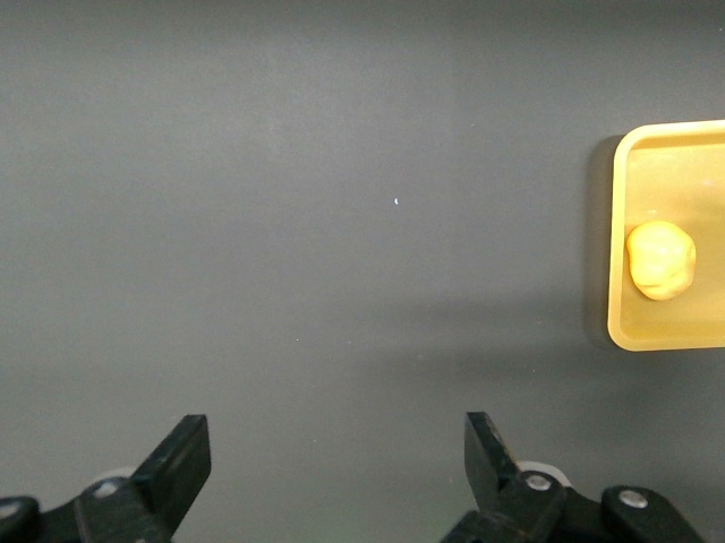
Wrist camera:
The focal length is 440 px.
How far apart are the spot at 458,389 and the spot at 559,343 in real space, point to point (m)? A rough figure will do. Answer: ~0.14 meters
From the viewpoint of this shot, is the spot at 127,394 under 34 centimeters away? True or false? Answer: false
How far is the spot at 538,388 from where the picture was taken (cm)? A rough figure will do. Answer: ~56 centimeters
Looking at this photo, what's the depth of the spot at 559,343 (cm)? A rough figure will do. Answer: ~55 centimeters
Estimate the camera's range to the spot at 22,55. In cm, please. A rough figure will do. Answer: ~51 centimeters
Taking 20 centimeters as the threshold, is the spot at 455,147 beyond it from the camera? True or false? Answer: true
